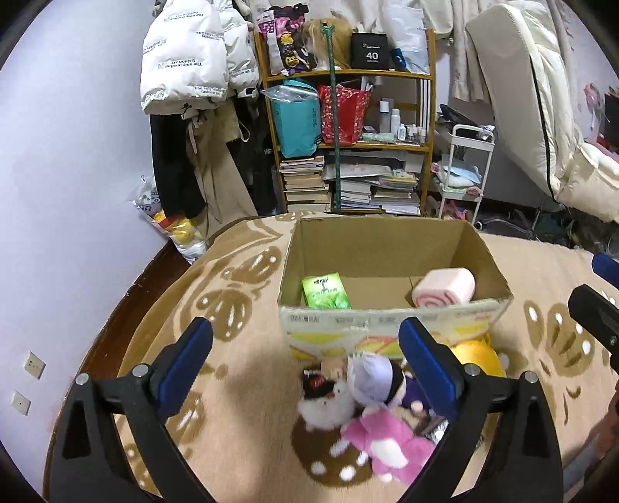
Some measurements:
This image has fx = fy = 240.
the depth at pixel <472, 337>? 220 mm
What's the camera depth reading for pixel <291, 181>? 1031 mm
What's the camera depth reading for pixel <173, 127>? 708 mm
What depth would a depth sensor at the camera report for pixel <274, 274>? 400 mm
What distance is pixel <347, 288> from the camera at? 350 mm
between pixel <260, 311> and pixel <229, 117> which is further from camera pixel <229, 117>
